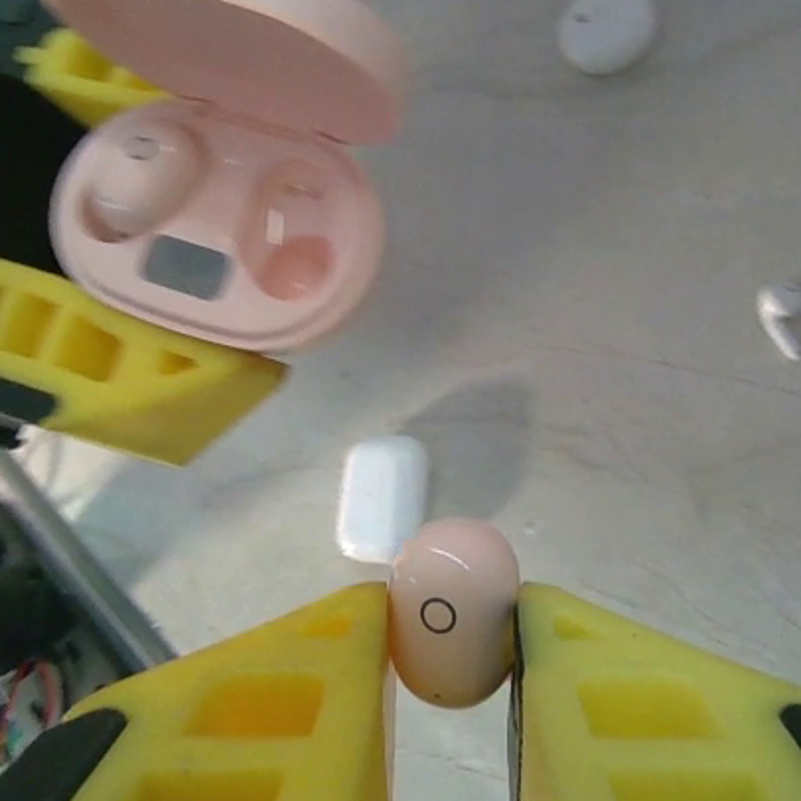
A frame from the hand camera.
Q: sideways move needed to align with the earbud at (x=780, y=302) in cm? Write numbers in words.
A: Thirteen centimetres right.
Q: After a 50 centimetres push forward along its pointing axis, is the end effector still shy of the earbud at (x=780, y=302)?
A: No.
